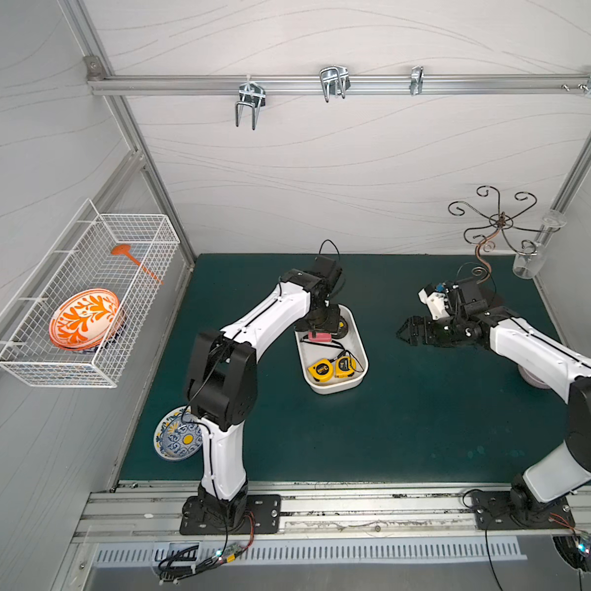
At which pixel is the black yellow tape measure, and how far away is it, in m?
(345, 366), 0.941 m
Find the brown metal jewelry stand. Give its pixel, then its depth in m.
(482, 234), 0.827 m
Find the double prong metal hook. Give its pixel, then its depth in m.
(252, 94), 0.797 m
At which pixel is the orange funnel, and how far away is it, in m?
(119, 249), 0.796 m
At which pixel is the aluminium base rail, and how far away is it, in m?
(308, 507), 0.769 m
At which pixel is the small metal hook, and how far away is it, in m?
(415, 87), 0.796 m
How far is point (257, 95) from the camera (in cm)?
79.8
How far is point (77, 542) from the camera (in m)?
0.718
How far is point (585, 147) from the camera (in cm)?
96.5
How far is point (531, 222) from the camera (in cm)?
86.7
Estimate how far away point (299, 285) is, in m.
0.663
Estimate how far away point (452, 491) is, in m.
0.790
